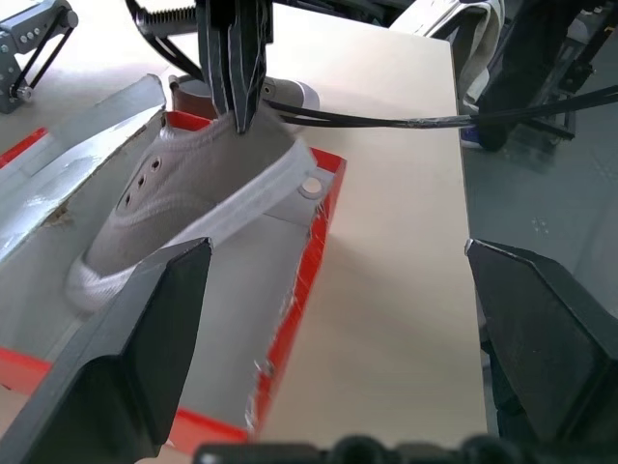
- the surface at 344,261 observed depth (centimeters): 31.2
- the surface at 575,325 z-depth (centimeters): 6.4
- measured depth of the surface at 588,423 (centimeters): 6.2
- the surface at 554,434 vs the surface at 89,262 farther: surface at 89,262
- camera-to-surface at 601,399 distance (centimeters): 6.0
